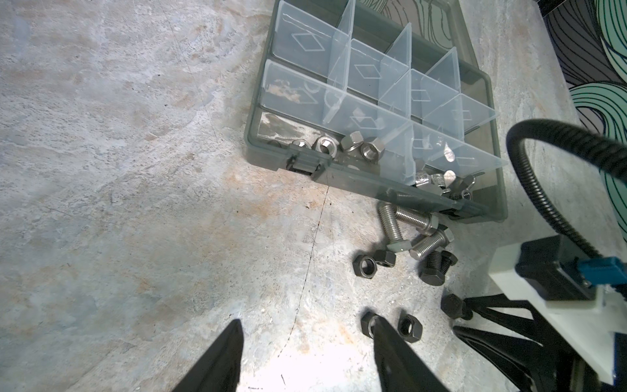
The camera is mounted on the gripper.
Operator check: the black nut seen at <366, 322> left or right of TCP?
Confirmed: right.
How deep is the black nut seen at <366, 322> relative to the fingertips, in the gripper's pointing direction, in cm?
7.5 cm more.
